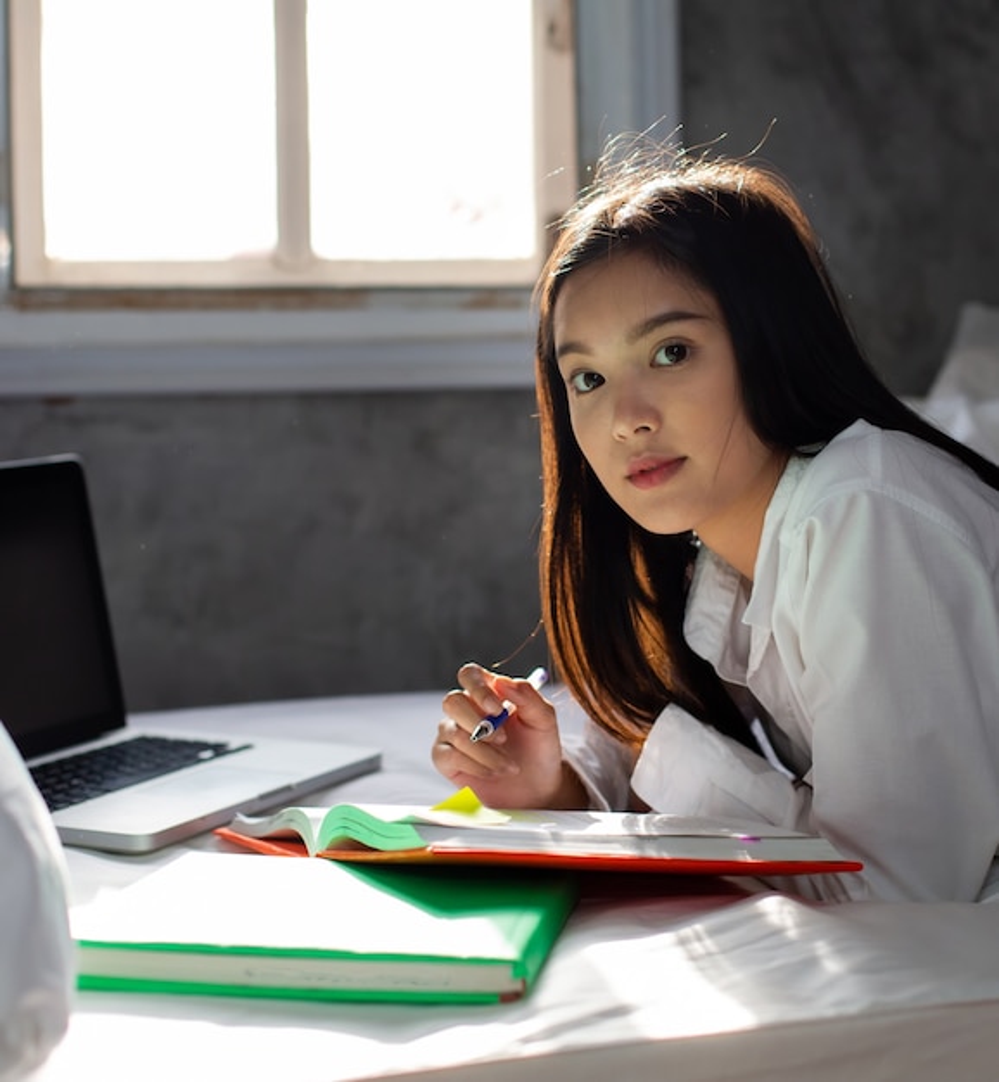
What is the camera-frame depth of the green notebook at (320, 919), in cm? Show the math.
Opposite edges: (73, 916), (559, 938)
Physical size across the line of sight ≈ 25.9 cm
Size in the image = sqrt((559 - 73)^2 + (938 - 916)^2) = 486 px
Focal length ≈ 1470 px
Distance = focal length * physical size / size in the image = 1470 * 25.9 / 486 = 78.3 cm
